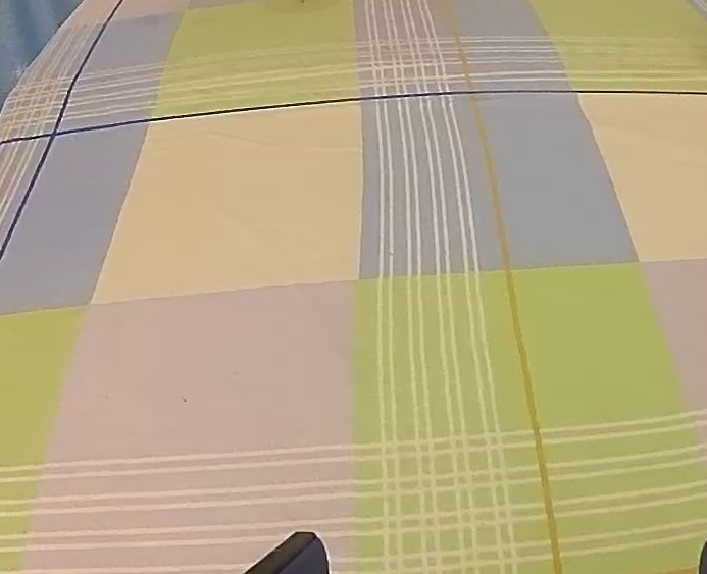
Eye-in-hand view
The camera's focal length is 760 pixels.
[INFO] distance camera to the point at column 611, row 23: 0.583 m
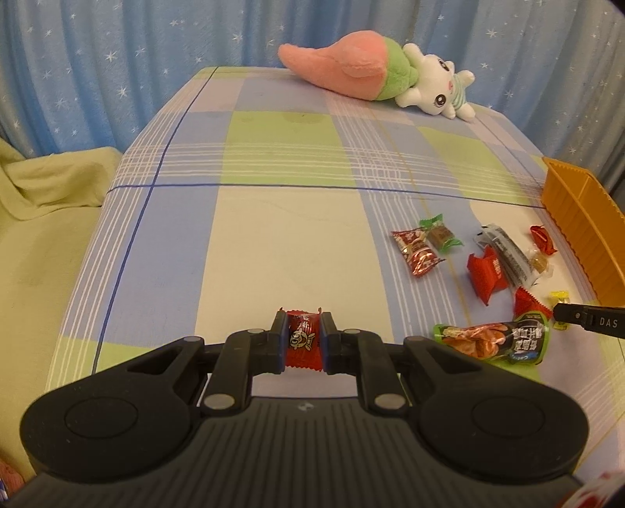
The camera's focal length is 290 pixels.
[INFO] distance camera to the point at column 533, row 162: 0.454 m
